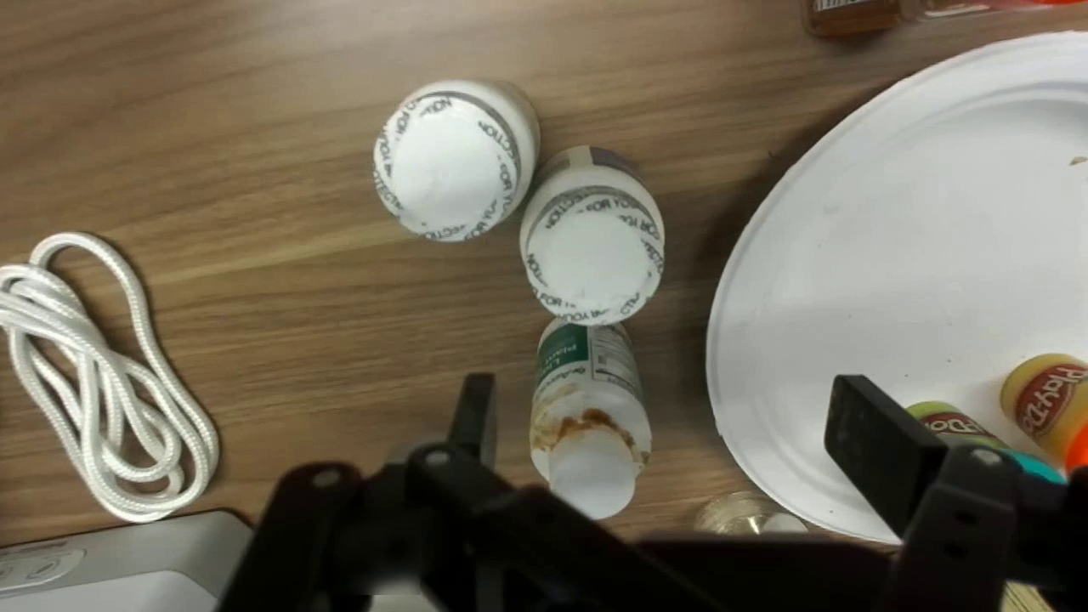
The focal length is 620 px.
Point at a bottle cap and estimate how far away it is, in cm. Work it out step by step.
Pixel: (591, 466)
Endpoints: (581, 432), (603, 517)
Apparent size = sqrt((603 - 581)^2 + (517 - 432)^2) = 88 px
True size: about 2.7 cm
Distance from the camera = focal length * true size / apparent size = 620 * 2.7 / 88 = 19.0 cm
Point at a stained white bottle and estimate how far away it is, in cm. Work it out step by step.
Pixel: (587, 423)
Endpoints: (532, 414), (648, 425)
Apparent size = sqrt((648 - 532)^2 + (425 - 414)^2) = 117 px
True size: about 3.9 cm
Distance from the camera = focal length * true size / apparent size = 620 * 3.9 / 117 = 20.7 cm
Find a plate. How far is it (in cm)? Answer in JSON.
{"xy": [904, 279], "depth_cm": 26.0}
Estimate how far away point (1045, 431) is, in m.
0.25
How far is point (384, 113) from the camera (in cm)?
24.4
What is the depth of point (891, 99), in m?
0.21
